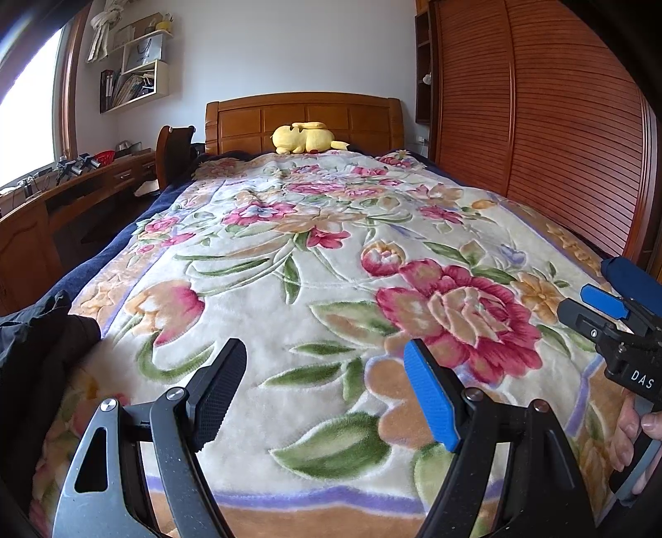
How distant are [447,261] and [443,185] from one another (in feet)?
1.79

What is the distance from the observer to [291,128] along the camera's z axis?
1377 millimetres

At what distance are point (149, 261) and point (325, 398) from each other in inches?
18.14

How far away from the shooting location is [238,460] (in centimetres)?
16.5

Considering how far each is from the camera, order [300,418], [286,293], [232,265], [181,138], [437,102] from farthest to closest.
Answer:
1. [437,102]
2. [181,138]
3. [232,265]
4. [286,293]
5. [300,418]

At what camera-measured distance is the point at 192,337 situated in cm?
27.9

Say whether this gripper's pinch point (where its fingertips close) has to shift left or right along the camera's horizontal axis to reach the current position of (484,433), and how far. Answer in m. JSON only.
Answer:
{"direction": "right", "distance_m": 0.046}

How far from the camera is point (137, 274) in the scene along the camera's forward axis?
405 mm

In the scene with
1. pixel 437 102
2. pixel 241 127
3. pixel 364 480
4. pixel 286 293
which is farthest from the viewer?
pixel 241 127

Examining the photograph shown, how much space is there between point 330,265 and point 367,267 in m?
0.06

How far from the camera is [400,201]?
0.72m

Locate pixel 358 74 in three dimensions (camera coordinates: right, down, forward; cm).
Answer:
(25.4, -153.7, 145.4)

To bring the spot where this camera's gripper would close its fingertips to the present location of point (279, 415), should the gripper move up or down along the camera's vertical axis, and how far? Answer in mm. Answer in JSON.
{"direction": "down", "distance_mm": 91}

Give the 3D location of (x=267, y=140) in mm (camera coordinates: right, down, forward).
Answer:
(-394, -957, 1550)

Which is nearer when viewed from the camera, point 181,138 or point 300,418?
point 300,418

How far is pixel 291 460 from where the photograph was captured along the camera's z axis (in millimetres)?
171

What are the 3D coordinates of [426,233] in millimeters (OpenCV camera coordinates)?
(236, -104, 551)

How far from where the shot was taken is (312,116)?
5.025 feet

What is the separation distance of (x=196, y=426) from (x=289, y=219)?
0.58m

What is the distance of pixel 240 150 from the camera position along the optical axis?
4.805ft

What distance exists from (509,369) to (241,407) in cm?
30.5

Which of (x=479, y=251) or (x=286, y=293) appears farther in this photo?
(x=479, y=251)

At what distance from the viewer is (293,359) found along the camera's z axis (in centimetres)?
26.4

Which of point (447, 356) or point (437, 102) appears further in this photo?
point (437, 102)

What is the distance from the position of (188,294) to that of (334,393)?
265 mm

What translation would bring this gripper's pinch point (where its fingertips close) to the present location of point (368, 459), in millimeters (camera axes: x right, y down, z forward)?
(36, 117, 42)

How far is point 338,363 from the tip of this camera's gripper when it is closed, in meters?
0.14
